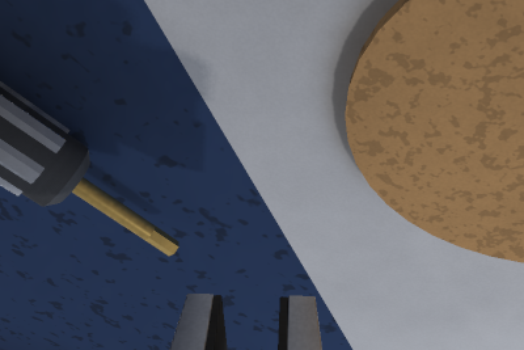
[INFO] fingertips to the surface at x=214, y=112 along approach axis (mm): 39
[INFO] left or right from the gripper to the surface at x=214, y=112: left
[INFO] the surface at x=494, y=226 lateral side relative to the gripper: right
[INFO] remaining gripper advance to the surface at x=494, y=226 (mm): 25
